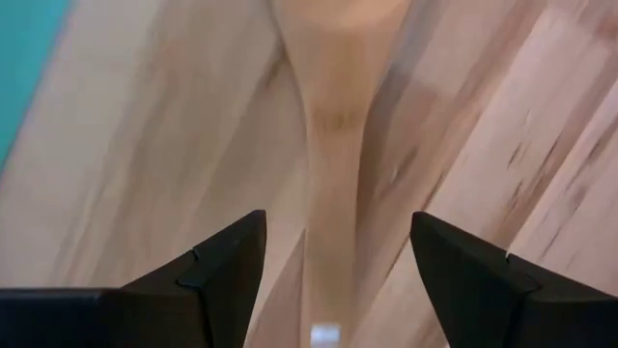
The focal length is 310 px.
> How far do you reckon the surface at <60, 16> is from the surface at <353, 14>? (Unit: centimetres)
10.7
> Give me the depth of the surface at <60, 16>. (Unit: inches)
4.5
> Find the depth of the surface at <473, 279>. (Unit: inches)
2.8
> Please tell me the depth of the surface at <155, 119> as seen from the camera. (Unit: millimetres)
123
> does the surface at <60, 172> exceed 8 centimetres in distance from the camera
Yes
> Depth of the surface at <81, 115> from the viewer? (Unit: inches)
4.8
